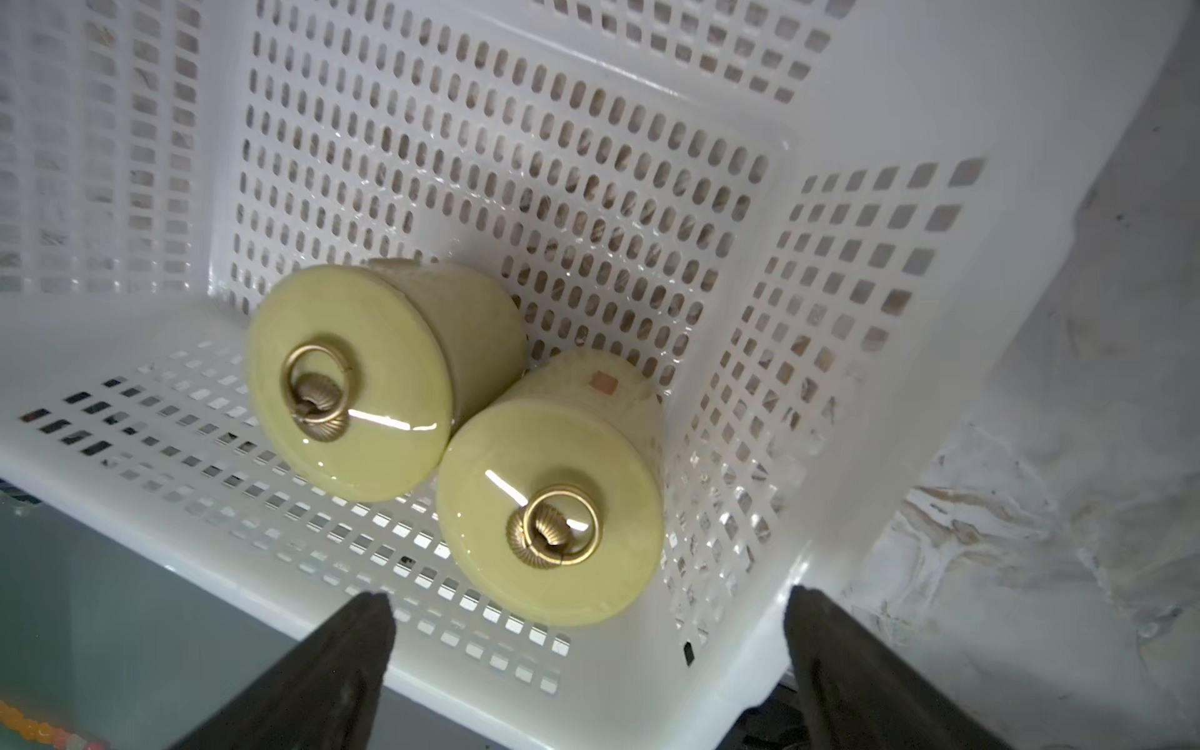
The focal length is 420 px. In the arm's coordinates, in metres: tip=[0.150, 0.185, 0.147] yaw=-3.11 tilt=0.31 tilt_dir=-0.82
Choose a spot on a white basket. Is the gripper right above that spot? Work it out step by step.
White basket: at (756, 194)
Spot straight below the gripper: (617, 524)
Error right in the image ≈ 0.045 m
Error up in the image ≈ 0.101 m
Image right, in the arm's axes = (cos(yaw), sin(yaw)) = (cos(-3.11), sin(-3.11)) = (-1.000, -0.032)
Image up, in the arm's axes = (-sin(yaw), cos(yaw)) = (0.032, -1.000)
Move = error right · image right + error up · image up = 0.045 · (-1.000, -0.032) + 0.101 · (0.032, -1.000) = (-0.042, -0.102) m
Goal = tip + move = (0.150, 0.185) + (-0.042, -0.102) = (0.108, 0.083) m
Length of the move = √((-0.042)² + (-0.102)²) = 0.110 m
Lined up (within 0.02 m)? 0.110 ≥ 0.02, so no
